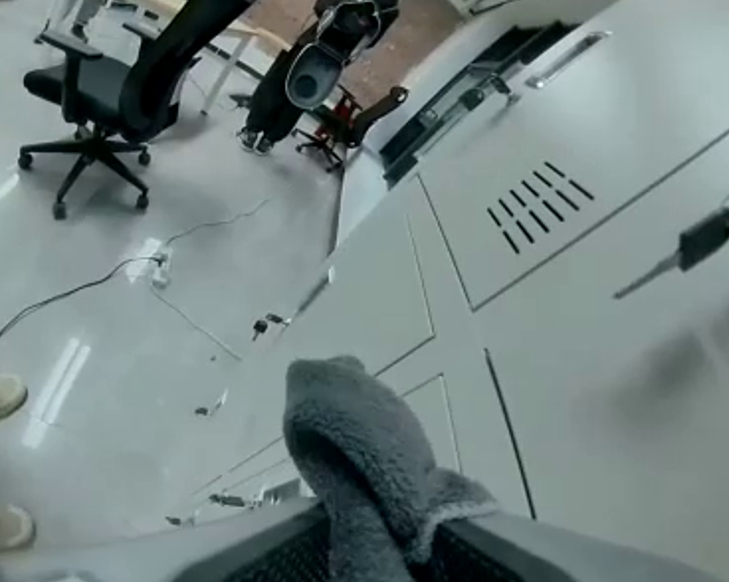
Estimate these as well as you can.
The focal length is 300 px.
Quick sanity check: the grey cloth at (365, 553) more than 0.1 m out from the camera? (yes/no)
no
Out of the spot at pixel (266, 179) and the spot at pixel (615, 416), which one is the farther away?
Probably the spot at pixel (266, 179).
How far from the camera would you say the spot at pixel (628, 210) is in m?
I'd estimate 0.120 m.
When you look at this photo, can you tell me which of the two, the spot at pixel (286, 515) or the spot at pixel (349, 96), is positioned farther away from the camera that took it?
The spot at pixel (349, 96), it's more distant.
